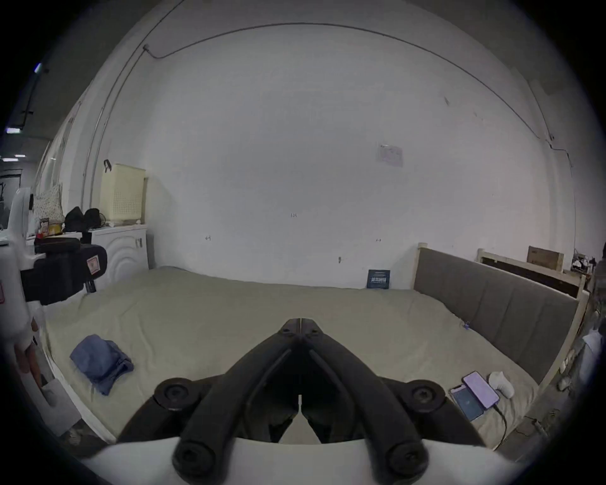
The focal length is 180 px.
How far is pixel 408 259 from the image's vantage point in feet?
3.915

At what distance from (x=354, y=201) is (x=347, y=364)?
120.0 cm

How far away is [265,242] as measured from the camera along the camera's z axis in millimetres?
1216

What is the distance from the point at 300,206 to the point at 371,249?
1.868ft

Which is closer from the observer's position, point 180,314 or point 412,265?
point 180,314

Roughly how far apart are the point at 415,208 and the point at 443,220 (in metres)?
0.303

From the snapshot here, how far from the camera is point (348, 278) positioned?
122.4 cm

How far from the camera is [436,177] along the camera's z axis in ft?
3.656

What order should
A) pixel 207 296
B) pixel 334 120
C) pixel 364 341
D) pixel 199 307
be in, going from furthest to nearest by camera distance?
pixel 334 120, pixel 207 296, pixel 199 307, pixel 364 341

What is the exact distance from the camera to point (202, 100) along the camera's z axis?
3.592 ft

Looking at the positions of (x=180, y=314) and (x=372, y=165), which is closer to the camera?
(x=180, y=314)

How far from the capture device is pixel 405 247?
1.186 meters

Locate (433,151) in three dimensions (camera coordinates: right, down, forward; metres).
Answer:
(1.062, -0.747, 1.086)

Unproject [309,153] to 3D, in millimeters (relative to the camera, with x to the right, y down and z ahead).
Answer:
(42, -618, 1139)

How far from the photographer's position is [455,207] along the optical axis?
113.3 cm

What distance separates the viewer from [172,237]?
123.8 centimetres

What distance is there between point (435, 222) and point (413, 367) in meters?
1.161

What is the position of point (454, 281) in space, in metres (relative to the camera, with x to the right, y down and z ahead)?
(0.788, 0.201, 0.698)

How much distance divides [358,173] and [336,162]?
6.70 inches

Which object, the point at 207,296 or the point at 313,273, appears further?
the point at 313,273

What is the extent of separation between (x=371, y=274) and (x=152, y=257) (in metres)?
1.866

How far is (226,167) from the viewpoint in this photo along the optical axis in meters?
1.165

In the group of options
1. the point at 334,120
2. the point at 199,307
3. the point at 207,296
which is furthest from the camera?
the point at 334,120
